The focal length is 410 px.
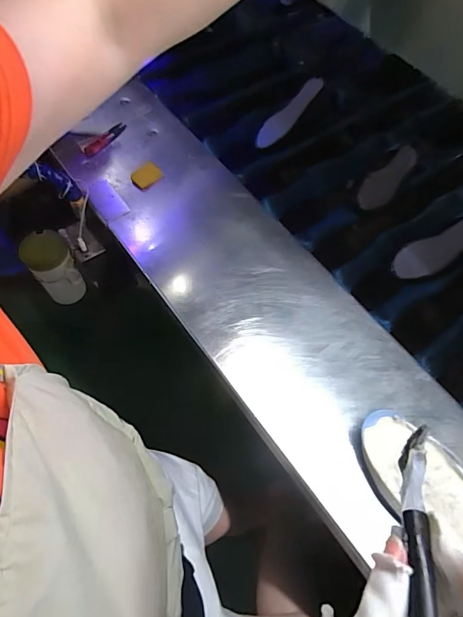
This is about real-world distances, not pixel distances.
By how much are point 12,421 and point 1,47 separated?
0.198 meters

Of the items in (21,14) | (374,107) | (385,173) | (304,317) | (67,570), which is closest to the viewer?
(67,570)

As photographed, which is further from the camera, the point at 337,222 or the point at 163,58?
the point at 163,58

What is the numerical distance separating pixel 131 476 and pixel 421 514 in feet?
0.683

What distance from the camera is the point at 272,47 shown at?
3.133ft

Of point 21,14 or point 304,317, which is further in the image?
point 304,317

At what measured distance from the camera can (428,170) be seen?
84.7cm

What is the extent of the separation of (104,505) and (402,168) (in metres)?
0.754

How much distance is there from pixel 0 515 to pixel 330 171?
0.780 m

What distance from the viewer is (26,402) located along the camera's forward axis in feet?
0.788

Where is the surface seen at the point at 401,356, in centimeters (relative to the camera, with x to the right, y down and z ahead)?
(24.5, 7.0, 59.5)

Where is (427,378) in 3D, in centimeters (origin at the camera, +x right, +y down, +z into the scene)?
(27.8, 9.9, 58.4)

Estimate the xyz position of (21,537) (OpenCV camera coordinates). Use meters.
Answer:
(-0.101, 0.110, 0.198)

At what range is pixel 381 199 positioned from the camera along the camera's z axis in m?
0.754

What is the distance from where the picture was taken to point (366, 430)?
528mm

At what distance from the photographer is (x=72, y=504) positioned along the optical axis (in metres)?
0.238

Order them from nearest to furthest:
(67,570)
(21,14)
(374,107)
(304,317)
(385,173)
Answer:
(67,570)
(21,14)
(304,317)
(385,173)
(374,107)

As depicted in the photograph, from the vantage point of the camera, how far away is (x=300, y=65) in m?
0.955

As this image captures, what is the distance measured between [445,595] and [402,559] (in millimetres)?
36

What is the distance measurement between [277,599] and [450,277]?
0.605m

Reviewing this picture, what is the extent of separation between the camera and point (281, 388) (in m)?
0.864

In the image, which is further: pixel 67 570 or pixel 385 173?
pixel 385 173

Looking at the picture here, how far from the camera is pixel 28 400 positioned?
24.2cm
